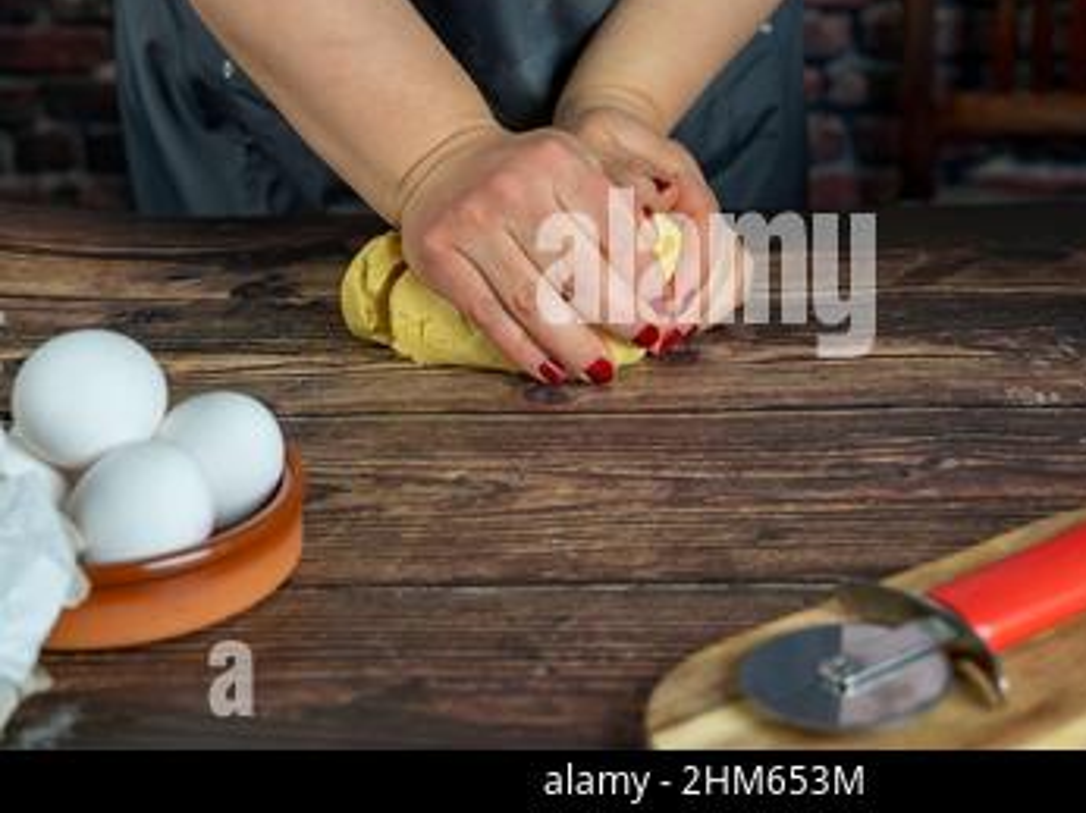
Which is closer to where the photo was taken from, the red plastic handle or the yellow dough?
=> red plastic handle
Relative to the camera, is the terracotta bowl at 193,579 nearer than the spot at pixel 343,431? Write 1 for yes and 0 for no.
=> 1
Please report the distance between the lens and the white egg at 86,397. [feet] Just the number.
=> 3.7
Please tell me the depth of the spot at pixel 315,98 as seen from the camera. [feet] Just the number.
=> 4.8
Checking: how far is the red handled pizza cutter from my camera right now? [feet] Just the number.
=> 3.5
Distance of the spot at pixel 70,268 from the lens? [feet] Just the number.
=> 5.0
quick q: the spot at pixel 626,211 under 7 feet from the cam? Write 1 for yes and 0 for no.
=> 1
